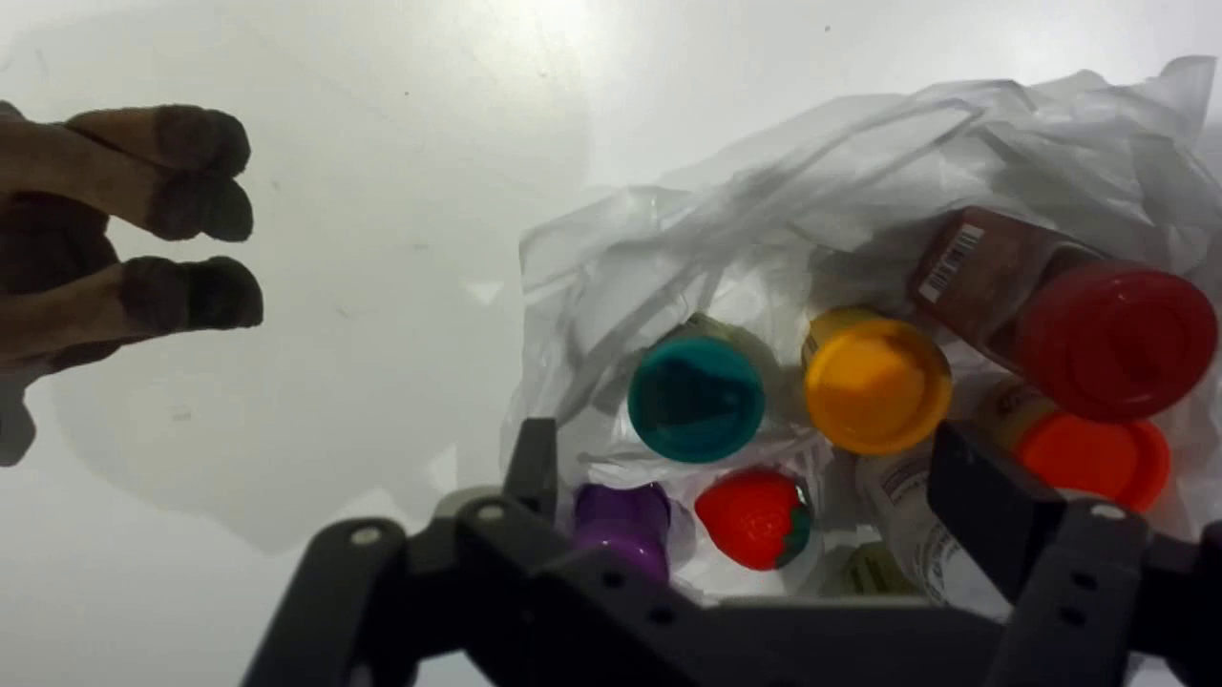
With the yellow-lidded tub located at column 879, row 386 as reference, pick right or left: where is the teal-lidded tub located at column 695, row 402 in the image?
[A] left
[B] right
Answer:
A
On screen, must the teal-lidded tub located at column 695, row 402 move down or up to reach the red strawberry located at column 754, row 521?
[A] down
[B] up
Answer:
A
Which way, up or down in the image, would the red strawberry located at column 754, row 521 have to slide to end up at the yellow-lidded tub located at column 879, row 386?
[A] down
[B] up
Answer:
B
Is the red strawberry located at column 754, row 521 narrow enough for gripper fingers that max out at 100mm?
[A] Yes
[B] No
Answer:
A
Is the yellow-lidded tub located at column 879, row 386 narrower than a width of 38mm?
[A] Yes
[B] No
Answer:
B
